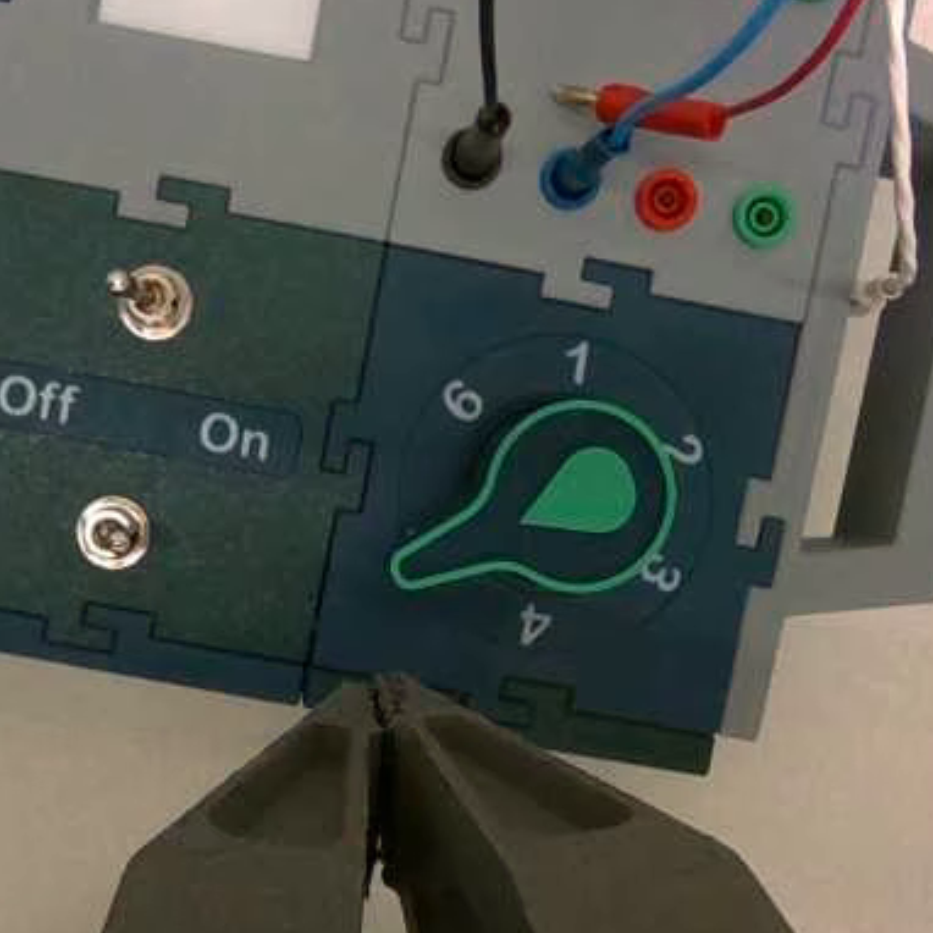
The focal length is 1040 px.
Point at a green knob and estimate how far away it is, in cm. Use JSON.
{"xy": [533, 509], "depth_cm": 22.8}
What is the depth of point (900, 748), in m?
0.34
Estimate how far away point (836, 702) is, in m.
0.34
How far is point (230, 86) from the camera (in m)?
0.23
